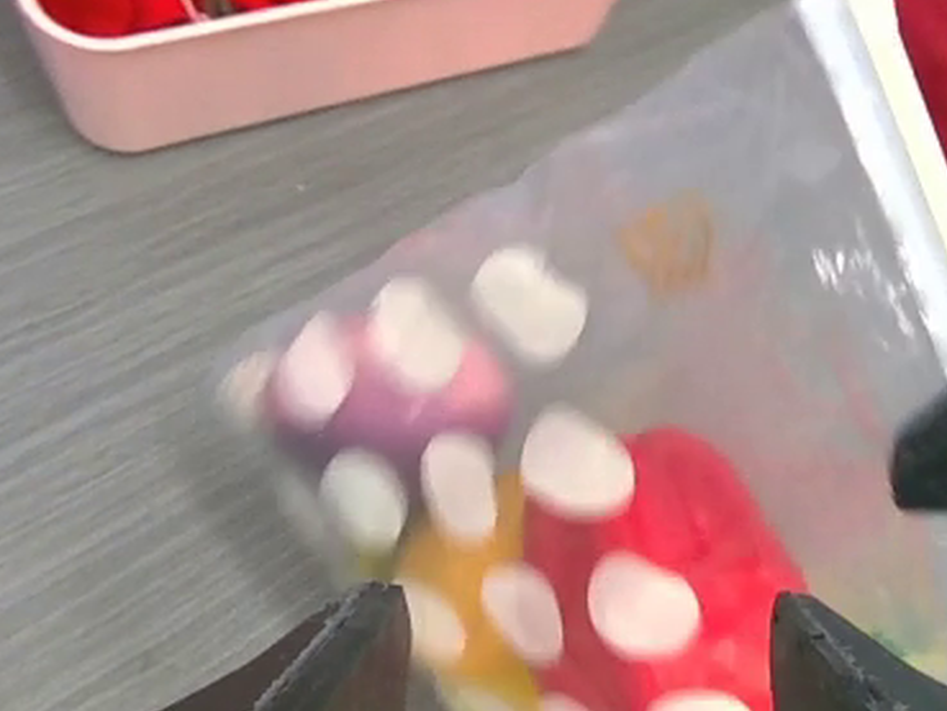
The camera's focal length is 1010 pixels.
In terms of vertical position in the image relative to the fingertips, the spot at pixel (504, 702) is further down.
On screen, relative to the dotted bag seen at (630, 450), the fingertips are lower.
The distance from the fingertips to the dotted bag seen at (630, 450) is 0.10 meters.
